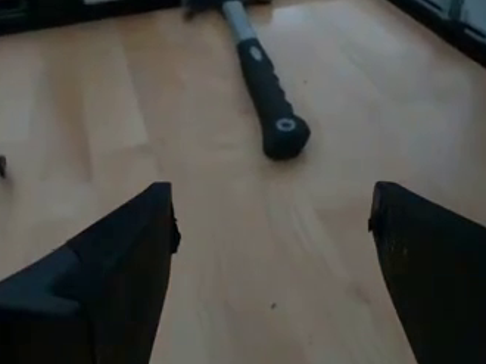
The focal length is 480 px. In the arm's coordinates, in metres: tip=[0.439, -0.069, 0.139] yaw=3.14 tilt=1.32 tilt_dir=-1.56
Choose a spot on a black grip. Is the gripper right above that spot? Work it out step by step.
Black grip: at (286, 131)
Spot straight below the gripper: below the picture
Error right in the picture ≈ 0.027 m
Error up in the picture ≈ 0.185 m
Picture right, in the arm's axes = (cos(yaw), sin(yaw)) = (cos(3.14), sin(3.14)) = (-1.000, 0.002)
Picture up, in the arm's axes = (-sin(yaw), cos(yaw)) = (-0.002, -1.000)
Move = error right * picture right + error up * picture up = 0.027 * (-1.000, 0.002) + 0.185 * (-0.002, -1.000) = (-0.027, -0.185) m
Goal = tip + move = (0.439, -0.069) + (-0.027, -0.185) = (0.412, -0.254) m
Length of the move = sqrt((-0.027)^2 + (-0.185)^2) = 0.187 m
Lined up (within 0.02 m)? 0.187 >= 0.02, so no
